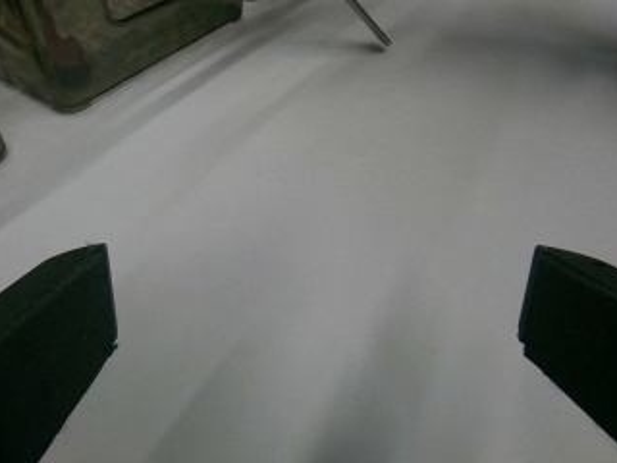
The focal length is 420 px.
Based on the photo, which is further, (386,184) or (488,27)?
(488,27)

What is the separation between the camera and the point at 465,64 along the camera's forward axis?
11.28 inches

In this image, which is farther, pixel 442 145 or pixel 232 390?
pixel 442 145

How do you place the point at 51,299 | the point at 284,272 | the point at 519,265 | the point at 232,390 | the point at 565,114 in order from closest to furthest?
the point at 51,299 < the point at 232,390 < the point at 284,272 < the point at 519,265 < the point at 565,114

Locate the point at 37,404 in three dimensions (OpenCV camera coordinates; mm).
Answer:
(-42, 27, 61)

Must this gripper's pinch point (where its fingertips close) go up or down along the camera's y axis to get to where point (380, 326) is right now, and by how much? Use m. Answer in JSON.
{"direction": "down", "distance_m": 0.026}

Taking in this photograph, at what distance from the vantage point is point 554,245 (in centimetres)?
18.9

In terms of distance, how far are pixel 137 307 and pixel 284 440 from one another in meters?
0.064

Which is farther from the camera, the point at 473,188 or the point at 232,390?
the point at 473,188

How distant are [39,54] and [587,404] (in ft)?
0.725

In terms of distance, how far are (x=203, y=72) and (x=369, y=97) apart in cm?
9.6

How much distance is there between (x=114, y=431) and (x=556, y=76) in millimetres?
327

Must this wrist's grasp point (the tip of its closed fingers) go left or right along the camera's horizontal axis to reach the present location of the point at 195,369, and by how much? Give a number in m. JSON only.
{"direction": "left", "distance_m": 0.037}

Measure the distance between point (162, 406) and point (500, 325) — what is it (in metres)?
0.120

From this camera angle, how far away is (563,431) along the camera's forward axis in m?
0.136

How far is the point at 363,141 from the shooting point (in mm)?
216

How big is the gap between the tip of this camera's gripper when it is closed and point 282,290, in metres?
0.042

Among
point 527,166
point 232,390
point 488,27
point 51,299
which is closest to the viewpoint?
point 51,299

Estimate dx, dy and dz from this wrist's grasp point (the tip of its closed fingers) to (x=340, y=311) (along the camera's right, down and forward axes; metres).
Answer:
(0.009, 0.021, 0.037)

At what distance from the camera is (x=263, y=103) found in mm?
224

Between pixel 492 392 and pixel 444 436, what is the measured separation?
0.024 meters

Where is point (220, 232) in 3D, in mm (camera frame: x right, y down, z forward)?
(-35, 0, 164)

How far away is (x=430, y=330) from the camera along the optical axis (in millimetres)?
152

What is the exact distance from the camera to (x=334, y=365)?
0.137m

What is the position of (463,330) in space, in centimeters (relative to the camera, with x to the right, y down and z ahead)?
(5.5, 3.5, 15.3)

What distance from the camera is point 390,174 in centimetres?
20.2

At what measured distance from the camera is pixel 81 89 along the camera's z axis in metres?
0.194
